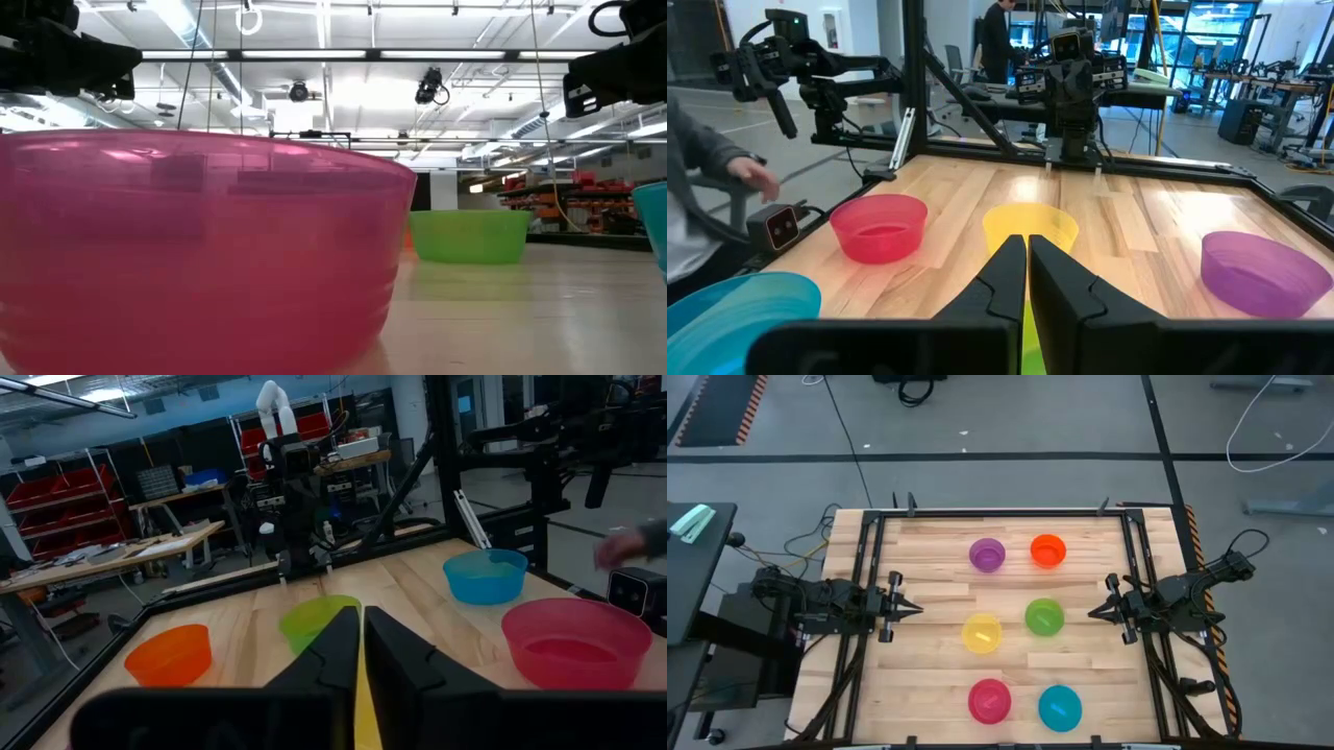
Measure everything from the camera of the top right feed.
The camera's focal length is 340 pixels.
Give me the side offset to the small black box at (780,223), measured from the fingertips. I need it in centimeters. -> left: 27.1 centimeters
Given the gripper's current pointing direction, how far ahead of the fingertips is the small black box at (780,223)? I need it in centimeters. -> around 26.3 centimeters
